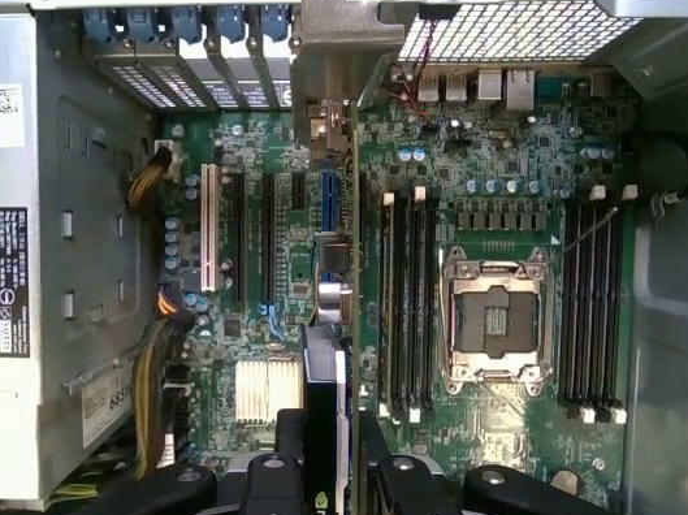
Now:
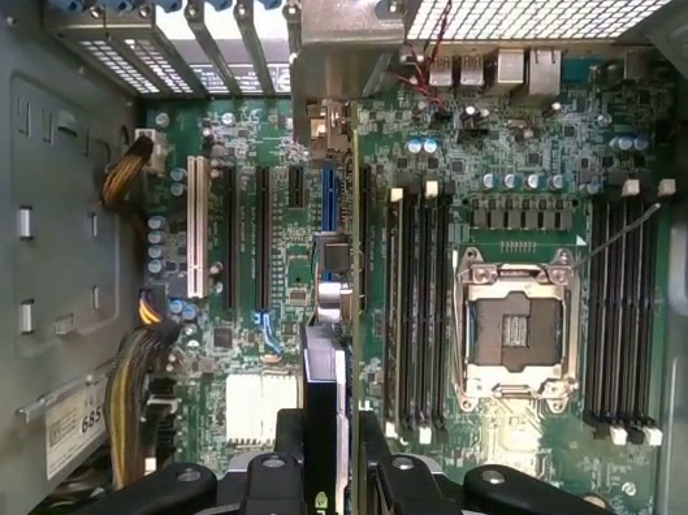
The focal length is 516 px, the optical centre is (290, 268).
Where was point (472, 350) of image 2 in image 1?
[457, 339]
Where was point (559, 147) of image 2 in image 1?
[535, 156]
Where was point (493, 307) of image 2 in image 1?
[476, 300]
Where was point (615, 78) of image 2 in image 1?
[585, 94]
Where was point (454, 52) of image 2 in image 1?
[440, 71]
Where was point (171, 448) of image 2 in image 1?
[185, 427]
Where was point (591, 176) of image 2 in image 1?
[563, 182]
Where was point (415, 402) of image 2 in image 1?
[406, 386]
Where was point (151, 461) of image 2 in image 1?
[170, 436]
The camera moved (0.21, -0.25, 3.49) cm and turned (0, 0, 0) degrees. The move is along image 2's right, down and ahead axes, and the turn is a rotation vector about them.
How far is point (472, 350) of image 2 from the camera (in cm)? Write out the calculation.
Match in image 1: (457, 339)
Lens distortion: small
Corrected for the turn = (457, 339) rotated by (0, 0, 0) degrees = (457, 339)
Disparity in x = 457 - 472 = -15 px
Pixels from centre = 457 - 290 = 167 px
Depth = (focal length * move right - pixels from centre * move ahead) / disparity = (516 * 0.21 - 167 * 3.49) / (-15) = (108.36 - 582.83) / (-15) = -474.47 / (-15) = 31.6 cm
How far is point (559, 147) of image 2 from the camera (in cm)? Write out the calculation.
Match in image 1: (535, 156)
Lens distortion: small
Corrected for the turn = (535, 156) rotated by (0, 0, 0) degrees = (535, 156)
Disparity in x = 535 - 559 = -24 px
Pixels from centre = 535 - 290 = 245 px
Depth = (focal length * move right - pixels from centre * move ahead) / disparity = (516 * 0.21 - 245 * 3.49) / (-24) = (108.36 - 855.05) / (-24) = -746.69 / (-24) = 31.1 cm
